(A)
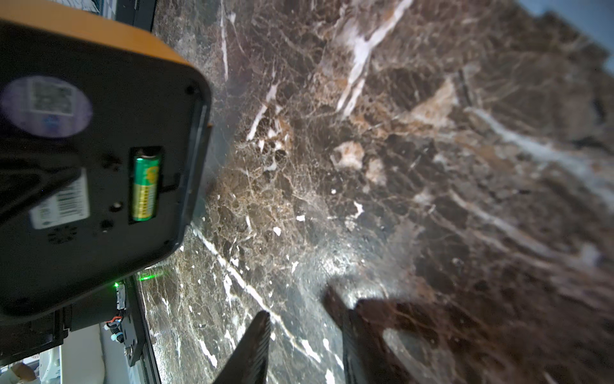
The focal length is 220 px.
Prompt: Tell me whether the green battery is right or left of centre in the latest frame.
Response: left

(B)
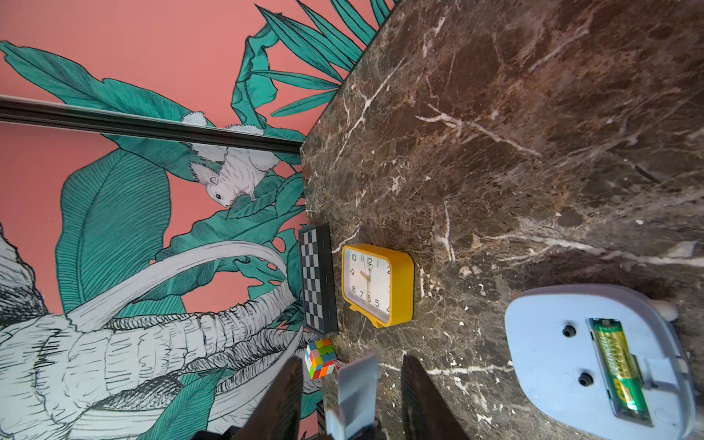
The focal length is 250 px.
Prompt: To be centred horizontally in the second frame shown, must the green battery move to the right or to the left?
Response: left

